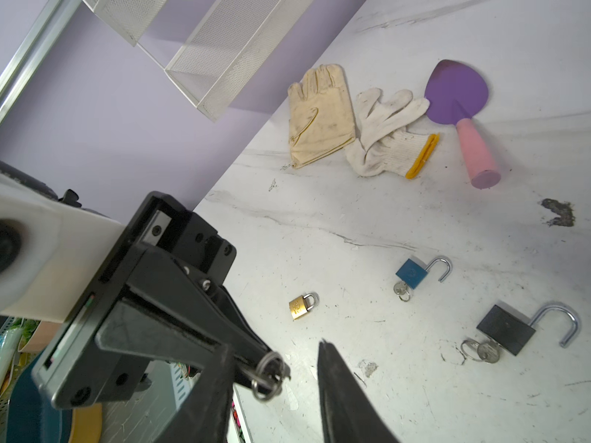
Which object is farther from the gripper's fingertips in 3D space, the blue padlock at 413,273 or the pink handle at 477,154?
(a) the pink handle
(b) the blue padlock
(a) the pink handle
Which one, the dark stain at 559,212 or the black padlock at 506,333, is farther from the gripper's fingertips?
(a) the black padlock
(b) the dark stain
(b) the dark stain
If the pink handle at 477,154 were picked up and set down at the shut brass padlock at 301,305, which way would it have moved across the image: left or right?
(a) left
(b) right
(a) left
